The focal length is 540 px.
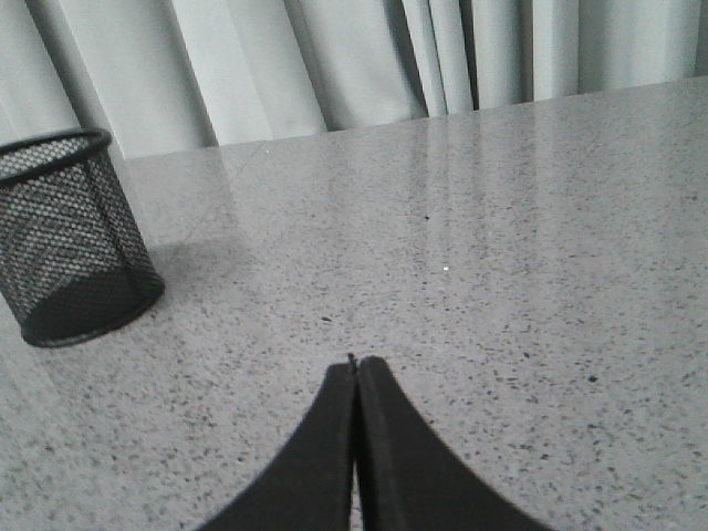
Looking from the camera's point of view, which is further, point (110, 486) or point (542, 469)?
point (110, 486)

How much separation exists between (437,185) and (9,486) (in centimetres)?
31.5

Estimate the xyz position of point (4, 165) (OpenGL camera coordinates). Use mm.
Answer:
(-206, 52, -319)

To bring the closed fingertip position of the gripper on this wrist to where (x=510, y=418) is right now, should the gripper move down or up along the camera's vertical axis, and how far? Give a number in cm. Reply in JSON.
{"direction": "down", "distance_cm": 2.9}

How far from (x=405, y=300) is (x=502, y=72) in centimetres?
39.3

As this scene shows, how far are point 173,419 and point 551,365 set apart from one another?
160 mm

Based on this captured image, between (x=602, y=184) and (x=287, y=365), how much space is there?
0.802ft

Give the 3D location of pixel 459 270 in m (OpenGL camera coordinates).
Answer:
(0.056, -0.009, -0.298)

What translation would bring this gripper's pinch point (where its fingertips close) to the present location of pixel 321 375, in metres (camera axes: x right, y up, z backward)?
(-0.017, -0.022, -0.124)

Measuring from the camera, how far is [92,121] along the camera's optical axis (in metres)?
0.658

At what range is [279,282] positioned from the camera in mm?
322

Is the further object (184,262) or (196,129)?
(196,129)

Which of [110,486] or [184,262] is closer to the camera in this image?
[110,486]

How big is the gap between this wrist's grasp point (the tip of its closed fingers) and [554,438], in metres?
0.104

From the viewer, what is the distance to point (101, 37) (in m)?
0.585

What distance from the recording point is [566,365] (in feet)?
0.720

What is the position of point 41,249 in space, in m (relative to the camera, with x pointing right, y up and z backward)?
(-0.160, 0.002, -0.277)

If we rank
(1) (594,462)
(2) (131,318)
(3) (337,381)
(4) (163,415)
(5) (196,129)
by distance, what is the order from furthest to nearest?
(5) (196,129)
(2) (131,318)
(4) (163,415)
(1) (594,462)
(3) (337,381)

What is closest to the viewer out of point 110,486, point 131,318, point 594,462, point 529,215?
point 594,462

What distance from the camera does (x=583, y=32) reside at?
57.3cm

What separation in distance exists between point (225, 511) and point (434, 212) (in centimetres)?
31.8

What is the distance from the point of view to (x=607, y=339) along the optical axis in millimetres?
229

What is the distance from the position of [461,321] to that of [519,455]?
80 mm

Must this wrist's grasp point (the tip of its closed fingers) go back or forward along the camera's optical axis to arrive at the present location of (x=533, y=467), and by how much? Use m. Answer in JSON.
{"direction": "forward", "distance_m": 0.064}

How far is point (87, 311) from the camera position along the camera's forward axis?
0.296 metres

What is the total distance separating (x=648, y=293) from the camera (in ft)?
0.822

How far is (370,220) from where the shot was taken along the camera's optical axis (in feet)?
1.239
